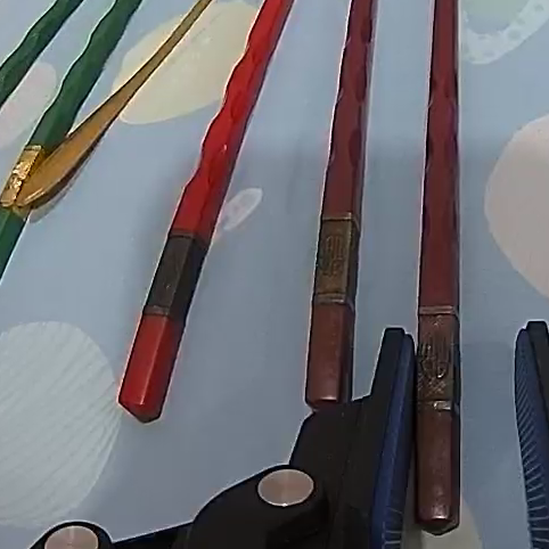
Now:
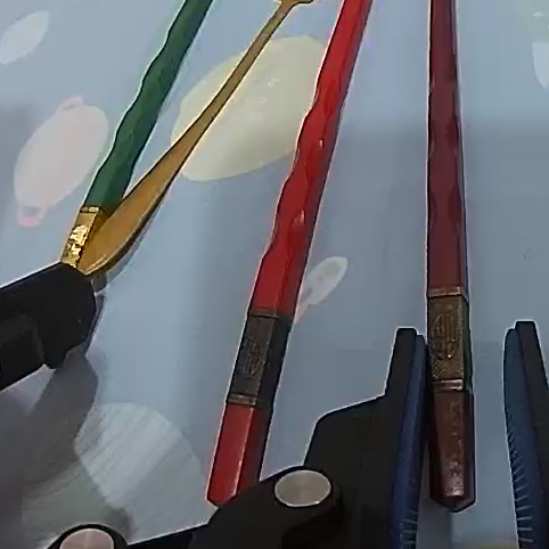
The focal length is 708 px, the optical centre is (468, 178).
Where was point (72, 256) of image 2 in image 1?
[13, 188]
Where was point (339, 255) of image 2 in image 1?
[256, 187]
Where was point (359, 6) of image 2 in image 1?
out of view
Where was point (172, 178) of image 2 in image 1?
[110, 122]
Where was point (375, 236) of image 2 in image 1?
[288, 171]
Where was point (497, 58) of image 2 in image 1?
[412, 21]
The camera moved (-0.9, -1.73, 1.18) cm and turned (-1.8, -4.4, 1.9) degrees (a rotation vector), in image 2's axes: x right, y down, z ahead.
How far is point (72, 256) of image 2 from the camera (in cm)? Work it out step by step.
Match in image 1: (13, 188)
Lens distortion: too large to triangulate
Depth ≈ 15.1 cm
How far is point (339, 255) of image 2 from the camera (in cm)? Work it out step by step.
Match in image 1: (256, 187)
Lens distortion: too large to triangulate
Depth ≈ 14.3 cm
